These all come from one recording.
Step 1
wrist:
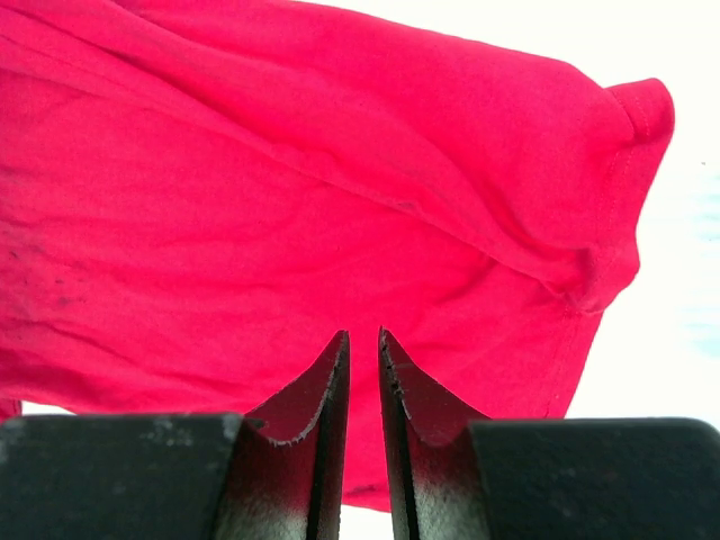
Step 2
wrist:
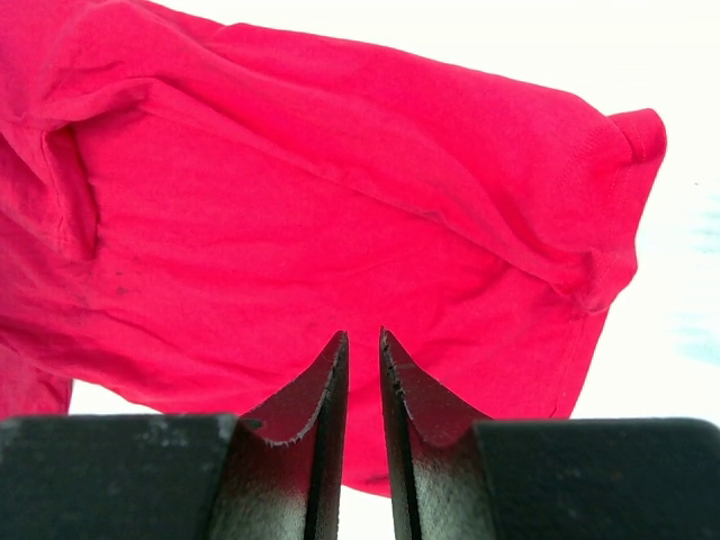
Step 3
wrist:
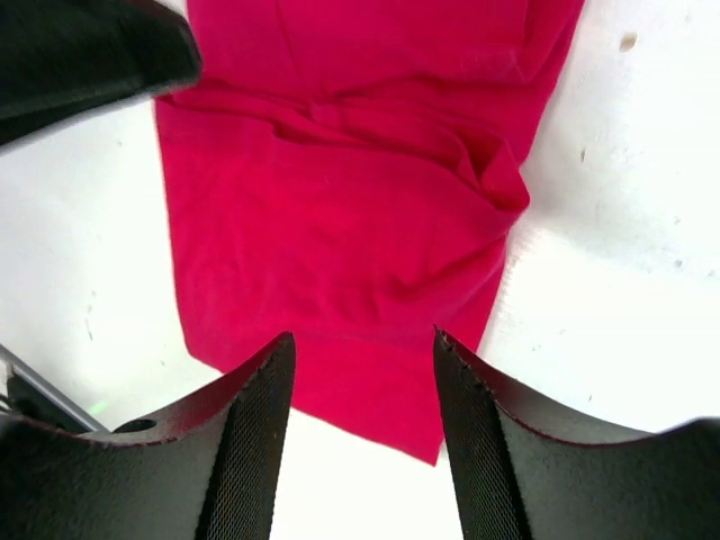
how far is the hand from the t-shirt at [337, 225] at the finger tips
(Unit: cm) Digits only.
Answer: 10.9
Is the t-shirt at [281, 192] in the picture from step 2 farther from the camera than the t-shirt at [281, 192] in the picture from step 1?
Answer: Yes.
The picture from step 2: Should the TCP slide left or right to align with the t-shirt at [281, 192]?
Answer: left
